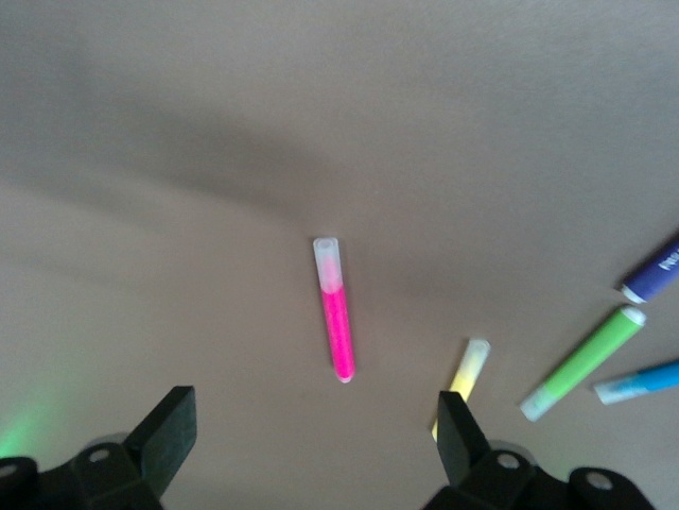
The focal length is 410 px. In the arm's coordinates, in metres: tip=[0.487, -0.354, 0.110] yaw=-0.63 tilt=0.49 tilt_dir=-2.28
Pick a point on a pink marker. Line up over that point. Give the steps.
Pink marker: at (326, 247)
Where the gripper would land: (332, 258)
Offset right in the picture ≈ -0.003 m
Offset up in the picture ≈ 0.006 m
Picture right, in the arm's axes = (cos(yaw), sin(yaw)) = (cos(-0.63), sin(-0.63)) = (0.808, -0.589)
Picture up, in the arm's axes = (-sin(yaw), cos(yaw)) = (0.589, 0.808)
Move = offset right × picture right + offset up × picture up = -0.003 × (0.808, -0.589) + 0.006 × (0.589, 0.808) = (0.001, 0.007) m
Target = tip + move = (0.487, -0.354) + (0.001, 0.007) = (0.488, -0.347) m
Distance to move = √(0.001² + 0.007²) = 0.007 m
Lined up before the move (within 0.02 m)? 0.007 < 0.02, so yes
